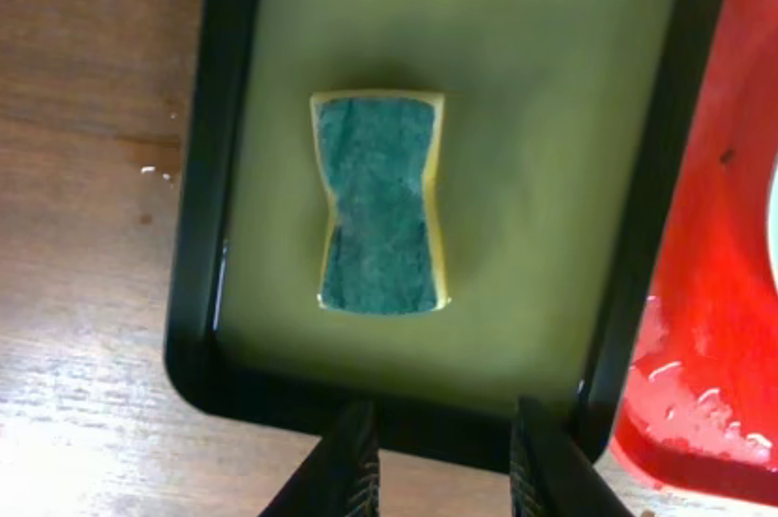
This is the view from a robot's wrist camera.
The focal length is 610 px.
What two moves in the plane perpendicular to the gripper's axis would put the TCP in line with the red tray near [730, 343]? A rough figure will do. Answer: 13 centimetres right, 10 centimetres down.
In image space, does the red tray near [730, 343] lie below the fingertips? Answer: No.
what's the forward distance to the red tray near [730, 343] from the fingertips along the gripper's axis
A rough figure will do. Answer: 15 centimetres.
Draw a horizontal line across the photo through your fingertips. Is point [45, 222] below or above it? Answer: Above.
